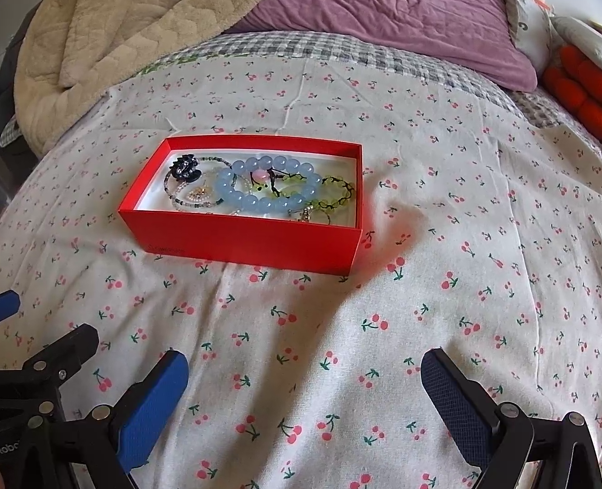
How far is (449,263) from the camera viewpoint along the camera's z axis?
0.620 feet

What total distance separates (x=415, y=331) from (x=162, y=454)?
194mm

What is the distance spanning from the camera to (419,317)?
0.18 metres

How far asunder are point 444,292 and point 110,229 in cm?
29.8

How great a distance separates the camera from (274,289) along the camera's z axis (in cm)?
20.6

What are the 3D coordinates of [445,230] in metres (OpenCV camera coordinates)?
(0.119, -0.013, 0.208)

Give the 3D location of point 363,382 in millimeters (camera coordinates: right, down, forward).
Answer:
(40, 87, 158)

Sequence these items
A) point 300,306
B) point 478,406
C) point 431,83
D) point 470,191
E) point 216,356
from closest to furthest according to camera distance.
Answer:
point 478,406, point 216,356, point 300,306, point 470,191, point 431,83

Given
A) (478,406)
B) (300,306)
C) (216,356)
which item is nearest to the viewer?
(478,406)

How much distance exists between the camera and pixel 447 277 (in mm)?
187

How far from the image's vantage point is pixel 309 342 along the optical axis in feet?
0.59

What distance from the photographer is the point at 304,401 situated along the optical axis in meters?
0.14

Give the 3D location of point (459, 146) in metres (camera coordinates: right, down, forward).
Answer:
(0.201, -0.131, 0.302)

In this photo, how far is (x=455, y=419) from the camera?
70 mm

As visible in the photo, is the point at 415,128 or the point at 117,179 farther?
the point at 415,128

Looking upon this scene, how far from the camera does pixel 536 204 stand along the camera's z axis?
0.26 meters

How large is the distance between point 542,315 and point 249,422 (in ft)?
0.85

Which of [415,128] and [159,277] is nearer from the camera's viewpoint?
[159,277]

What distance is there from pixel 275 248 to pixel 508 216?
25.8 centimetres

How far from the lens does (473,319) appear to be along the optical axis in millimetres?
178

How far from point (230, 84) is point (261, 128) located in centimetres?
15.1

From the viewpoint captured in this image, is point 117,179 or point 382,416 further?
point 117,179

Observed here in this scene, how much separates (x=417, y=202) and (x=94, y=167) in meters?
0.40
